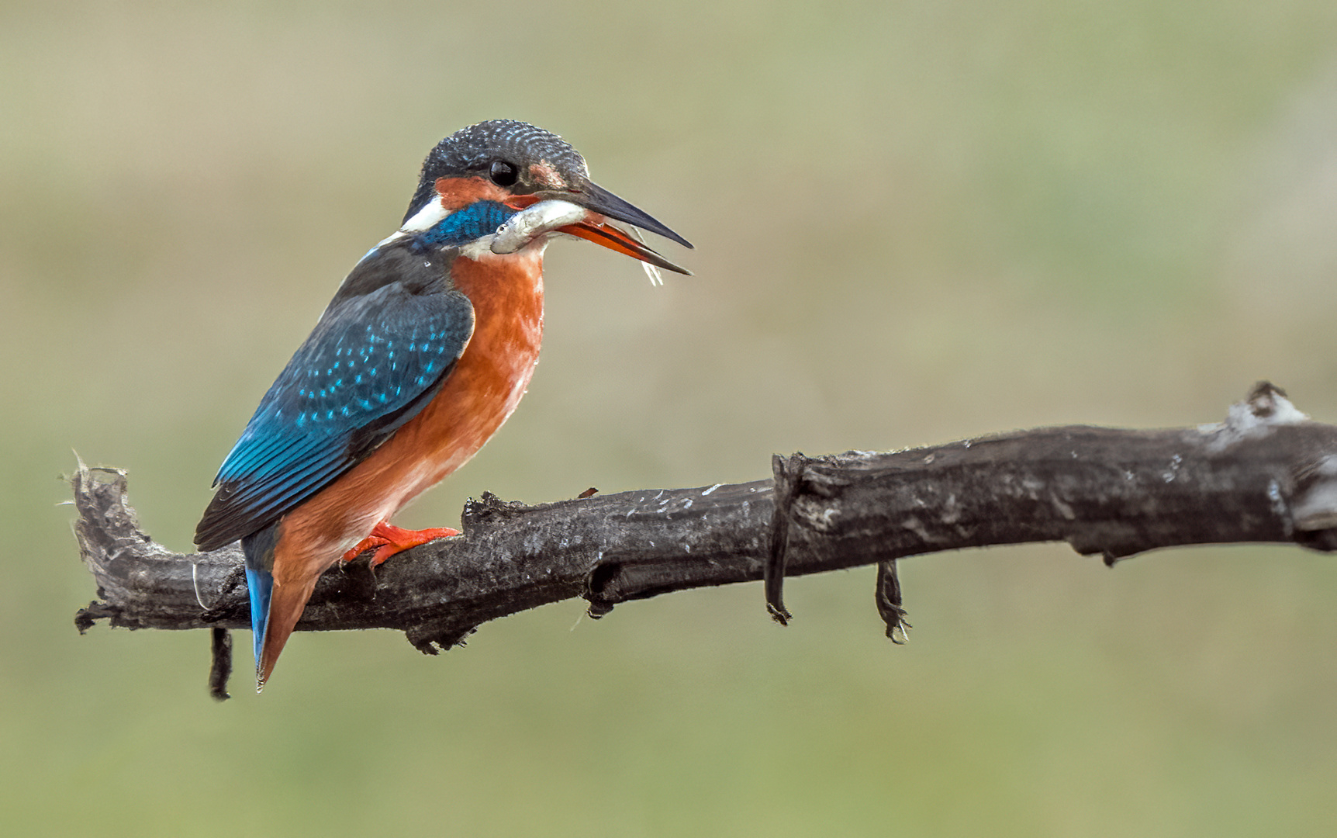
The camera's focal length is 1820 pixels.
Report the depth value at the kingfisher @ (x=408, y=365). Estimated at 37cm.
